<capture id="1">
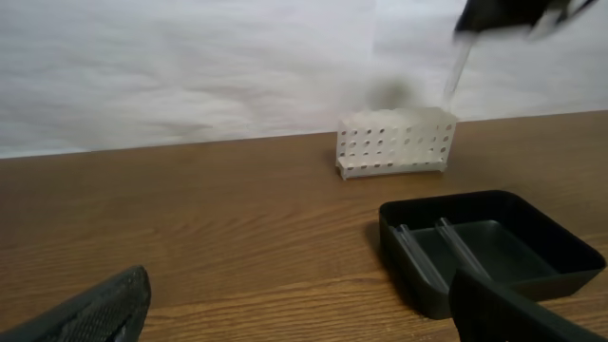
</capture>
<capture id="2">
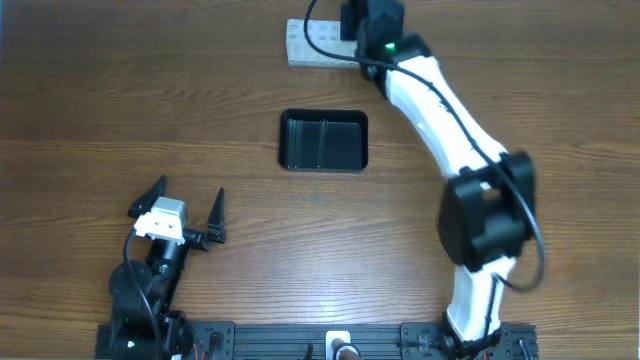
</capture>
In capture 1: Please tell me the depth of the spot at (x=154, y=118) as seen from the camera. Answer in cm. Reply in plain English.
58.2 cm from the camera.
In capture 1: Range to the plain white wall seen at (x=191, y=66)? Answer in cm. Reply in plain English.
The plain white wall seen at (x=191, y=66) sits about 54.9 cm away.
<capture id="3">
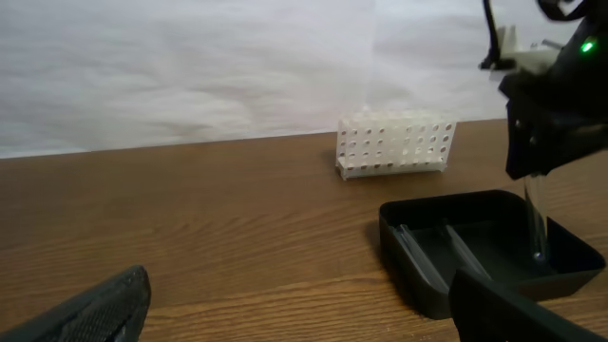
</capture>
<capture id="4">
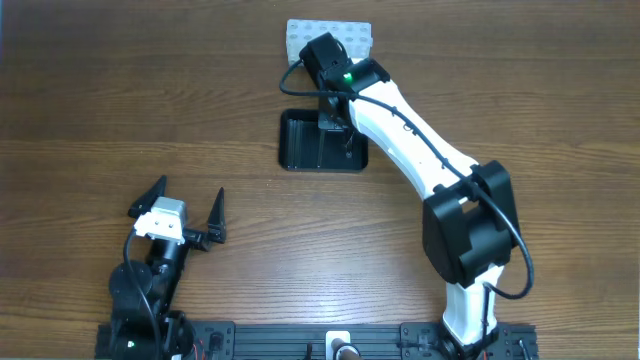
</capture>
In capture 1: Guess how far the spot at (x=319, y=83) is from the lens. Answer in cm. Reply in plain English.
Close to 60.7 cm.
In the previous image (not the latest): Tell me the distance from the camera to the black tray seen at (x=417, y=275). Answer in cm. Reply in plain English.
It's roughly 27.7 cm from the lens.
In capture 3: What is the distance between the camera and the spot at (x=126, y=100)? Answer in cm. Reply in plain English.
I'd estimate 55.6 cm.
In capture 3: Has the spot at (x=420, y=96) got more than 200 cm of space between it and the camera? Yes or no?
no
